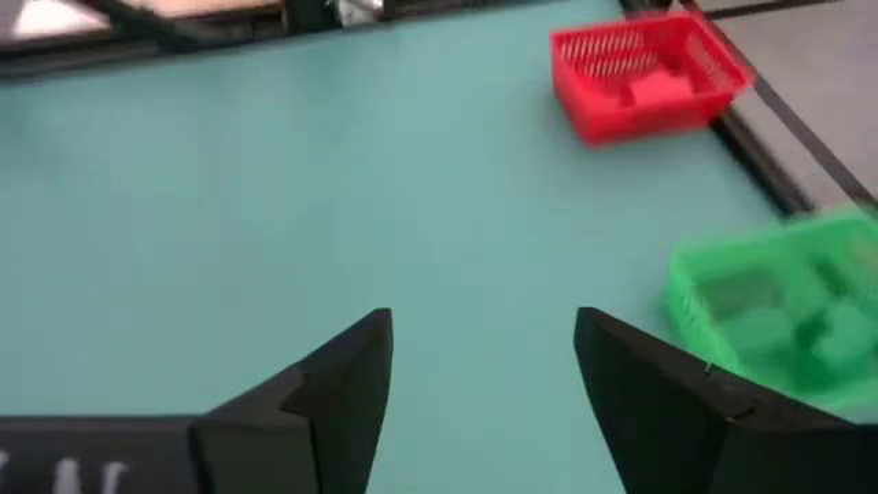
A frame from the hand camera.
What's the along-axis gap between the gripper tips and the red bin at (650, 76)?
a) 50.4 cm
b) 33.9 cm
b) 33.9 cm
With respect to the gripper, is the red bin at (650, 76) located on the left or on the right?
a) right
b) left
a) right
